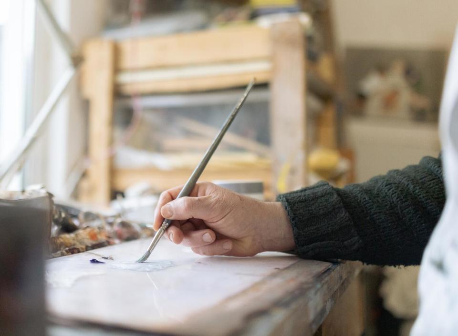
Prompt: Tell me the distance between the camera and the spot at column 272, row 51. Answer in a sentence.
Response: The depth of the spot at column 272, row 51 is 1.36 metres.

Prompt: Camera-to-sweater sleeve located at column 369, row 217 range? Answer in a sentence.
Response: The picture puts the sweater sleeve located at column 369, row 217 at a depth of 0.73 metres.

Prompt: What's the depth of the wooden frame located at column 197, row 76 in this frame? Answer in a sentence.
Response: The camera sees the wooden frame located at column 197, row 76 at a depth of 1.44 metres.

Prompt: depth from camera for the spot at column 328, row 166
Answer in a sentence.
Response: The range from the camera to the spot at column 328, row 166 is 1.43 metres.

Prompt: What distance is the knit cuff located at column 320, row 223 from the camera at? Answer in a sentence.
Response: The z-distance from the camera to the knit cuff located at column 320, row 223 is 0.71 metres.

